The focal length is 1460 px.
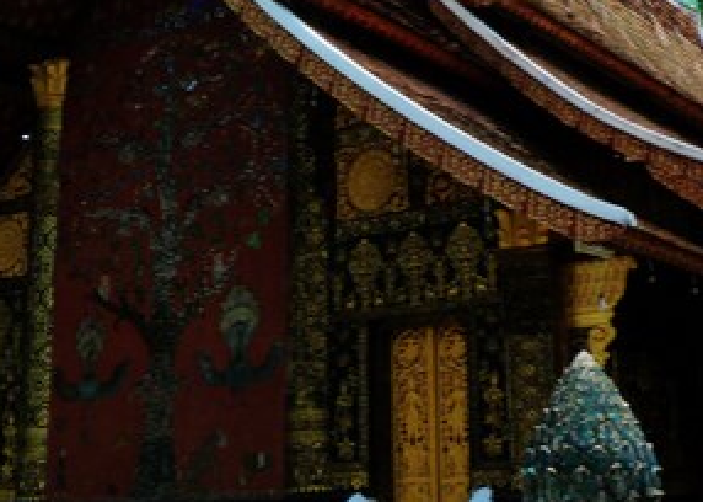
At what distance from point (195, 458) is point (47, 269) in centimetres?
204

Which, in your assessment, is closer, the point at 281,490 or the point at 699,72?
the point at 281,490

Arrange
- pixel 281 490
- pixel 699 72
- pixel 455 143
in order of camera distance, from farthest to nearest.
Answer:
pixel 699 72 > pixel 281 490 > pixel 455 143

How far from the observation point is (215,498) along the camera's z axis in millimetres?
9383

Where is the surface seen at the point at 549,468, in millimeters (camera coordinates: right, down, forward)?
(770, 842, 5705)

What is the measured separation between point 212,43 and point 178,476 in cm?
297

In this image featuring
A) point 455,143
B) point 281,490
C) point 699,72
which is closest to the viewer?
point 455,143

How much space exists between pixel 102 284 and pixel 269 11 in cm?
268

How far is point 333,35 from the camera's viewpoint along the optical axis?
9170 mm

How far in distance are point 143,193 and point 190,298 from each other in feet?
3.04

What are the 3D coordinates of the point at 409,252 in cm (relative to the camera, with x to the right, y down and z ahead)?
(35, 1, 893)

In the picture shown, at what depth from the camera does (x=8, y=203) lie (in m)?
11.3

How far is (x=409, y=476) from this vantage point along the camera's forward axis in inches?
351

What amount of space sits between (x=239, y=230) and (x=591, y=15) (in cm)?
487

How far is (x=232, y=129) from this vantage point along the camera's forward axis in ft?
32.5

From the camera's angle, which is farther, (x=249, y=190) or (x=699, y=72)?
(x=699, y=72)

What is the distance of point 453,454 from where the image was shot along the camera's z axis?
8.72 m

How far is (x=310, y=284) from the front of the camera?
9.27 meters

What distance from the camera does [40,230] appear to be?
10.8m

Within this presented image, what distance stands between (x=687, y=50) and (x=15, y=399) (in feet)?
28.4

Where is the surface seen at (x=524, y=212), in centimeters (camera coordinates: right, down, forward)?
(88, -19, 741)

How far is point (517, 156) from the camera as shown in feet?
27.5

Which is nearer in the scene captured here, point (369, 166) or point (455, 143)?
point (455, 143)
